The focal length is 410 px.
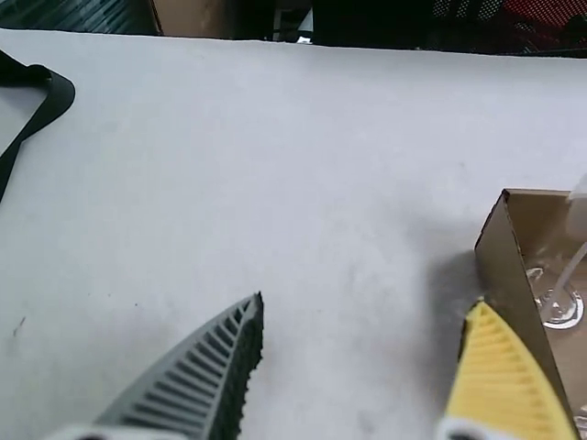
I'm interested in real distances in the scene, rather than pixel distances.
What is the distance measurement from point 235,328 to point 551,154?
1.018 feet

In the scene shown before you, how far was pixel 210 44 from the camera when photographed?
44.1cm

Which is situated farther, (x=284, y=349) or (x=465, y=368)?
(x=284, y=349)

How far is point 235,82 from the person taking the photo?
392 mm

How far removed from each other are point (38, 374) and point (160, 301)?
6.7cm

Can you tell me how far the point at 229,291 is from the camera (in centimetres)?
24.0

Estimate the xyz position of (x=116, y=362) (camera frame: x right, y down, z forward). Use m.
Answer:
(-0.091, 0.072, 0.212)

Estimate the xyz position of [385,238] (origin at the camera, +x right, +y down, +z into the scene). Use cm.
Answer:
(5.9, 1.1, 26.6)

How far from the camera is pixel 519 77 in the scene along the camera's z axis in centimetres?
39.1

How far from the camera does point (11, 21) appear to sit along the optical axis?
70.0 cm

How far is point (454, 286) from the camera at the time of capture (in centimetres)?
24.2

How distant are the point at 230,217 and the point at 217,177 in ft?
0.140

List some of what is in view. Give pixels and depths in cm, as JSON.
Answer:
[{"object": "bottle", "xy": [559, 307], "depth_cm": 21.9}, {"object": "box", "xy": [510, 275], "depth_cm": 20.9}]

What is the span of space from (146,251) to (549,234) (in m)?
0.231

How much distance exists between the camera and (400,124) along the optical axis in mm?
347

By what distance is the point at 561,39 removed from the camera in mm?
651

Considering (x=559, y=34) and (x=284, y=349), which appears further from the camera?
(x=559, y=34)
